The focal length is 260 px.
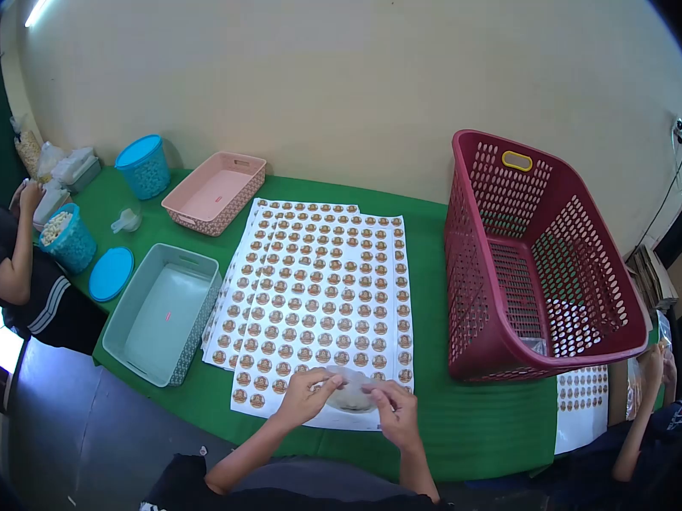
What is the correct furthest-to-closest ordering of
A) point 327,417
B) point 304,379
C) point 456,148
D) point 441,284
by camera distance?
point 441,284
point 456,148
point 327,417
point 304,379

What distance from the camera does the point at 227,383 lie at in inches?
18.18

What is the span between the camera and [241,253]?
65.2 cm

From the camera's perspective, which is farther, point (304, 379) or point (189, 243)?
point (189, 243)

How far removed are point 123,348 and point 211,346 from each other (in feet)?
0.838

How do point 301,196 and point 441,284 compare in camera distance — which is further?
point 301,196

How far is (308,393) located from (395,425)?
0.125 meters

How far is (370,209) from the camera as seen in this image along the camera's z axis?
774 millimetres

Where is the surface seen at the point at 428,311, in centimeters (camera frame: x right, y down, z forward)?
(20.4, 13.0, 58.0)

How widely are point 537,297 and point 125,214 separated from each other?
4.341 ft

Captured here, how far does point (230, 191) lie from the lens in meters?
0.800

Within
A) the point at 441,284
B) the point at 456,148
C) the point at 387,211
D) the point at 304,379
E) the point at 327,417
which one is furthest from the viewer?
the point at 387,211

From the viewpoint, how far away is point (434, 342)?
1.751ft

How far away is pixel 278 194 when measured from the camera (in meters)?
0.801

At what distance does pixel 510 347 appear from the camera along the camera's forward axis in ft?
0.776

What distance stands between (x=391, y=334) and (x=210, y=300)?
41.5 cm

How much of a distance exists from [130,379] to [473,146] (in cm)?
104.1

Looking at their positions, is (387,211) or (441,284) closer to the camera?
(441,284)

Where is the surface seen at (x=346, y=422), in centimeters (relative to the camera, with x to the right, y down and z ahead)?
(1.5, 32.6, 43.3)

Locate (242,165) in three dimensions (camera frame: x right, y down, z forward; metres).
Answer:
(-0.348, -0.318, 0.845)

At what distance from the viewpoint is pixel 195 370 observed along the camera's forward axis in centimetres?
46.9

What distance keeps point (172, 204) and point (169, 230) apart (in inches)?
3.71

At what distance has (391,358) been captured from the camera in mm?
519
